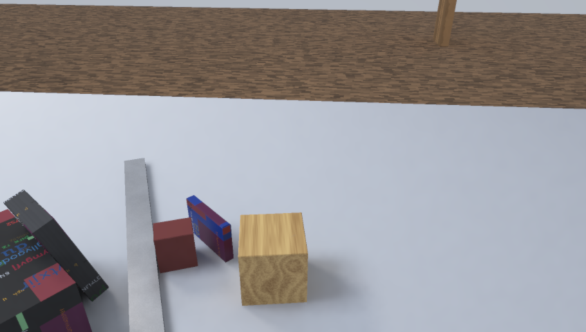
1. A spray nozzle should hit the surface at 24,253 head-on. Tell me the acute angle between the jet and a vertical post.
0°
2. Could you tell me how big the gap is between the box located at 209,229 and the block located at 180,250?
0.8 cm
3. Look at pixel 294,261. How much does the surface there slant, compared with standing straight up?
0°
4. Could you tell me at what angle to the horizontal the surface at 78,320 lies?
90°
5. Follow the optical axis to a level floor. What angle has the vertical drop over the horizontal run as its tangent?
30°
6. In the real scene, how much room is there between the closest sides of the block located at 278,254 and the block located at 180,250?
3.3 cm
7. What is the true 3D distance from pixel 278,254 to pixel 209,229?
7.9 cm
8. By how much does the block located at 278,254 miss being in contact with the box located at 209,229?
0.8 cm
